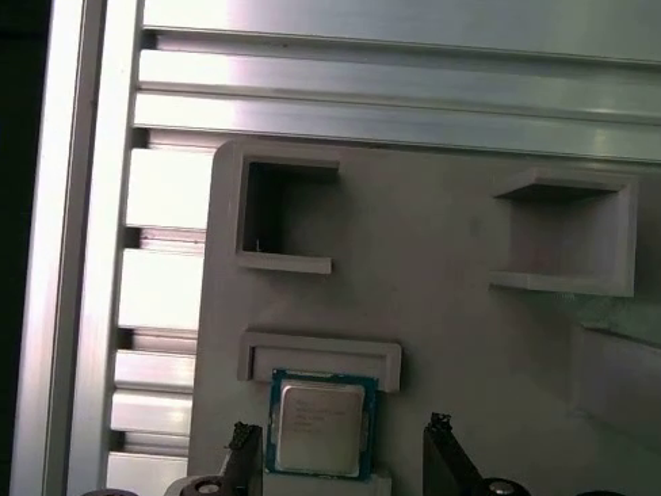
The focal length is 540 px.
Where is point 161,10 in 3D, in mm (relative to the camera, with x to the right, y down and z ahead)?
(-68, -96, 210)

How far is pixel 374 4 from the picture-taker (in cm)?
21.2

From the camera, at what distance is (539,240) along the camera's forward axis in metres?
0.206

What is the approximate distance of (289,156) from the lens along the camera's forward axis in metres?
0.169

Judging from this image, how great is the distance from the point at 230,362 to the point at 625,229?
143mm

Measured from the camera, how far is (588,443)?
0.207 meters

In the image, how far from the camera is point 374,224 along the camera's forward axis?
20.5 cm

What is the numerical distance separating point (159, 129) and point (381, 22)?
0.324 feet

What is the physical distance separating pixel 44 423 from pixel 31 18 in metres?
1.112

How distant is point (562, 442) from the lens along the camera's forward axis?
206mm

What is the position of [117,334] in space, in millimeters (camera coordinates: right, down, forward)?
(-85, 34, 211)

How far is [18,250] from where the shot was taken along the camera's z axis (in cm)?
104.1

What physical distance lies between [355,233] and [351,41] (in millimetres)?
77

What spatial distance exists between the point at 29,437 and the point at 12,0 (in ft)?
3.767

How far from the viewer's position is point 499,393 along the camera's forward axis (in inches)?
8.09

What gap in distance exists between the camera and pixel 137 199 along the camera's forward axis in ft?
0.689

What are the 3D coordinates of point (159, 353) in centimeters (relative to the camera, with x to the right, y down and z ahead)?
(-6.8, 4.1, 21.1)

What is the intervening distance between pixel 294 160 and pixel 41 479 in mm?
161
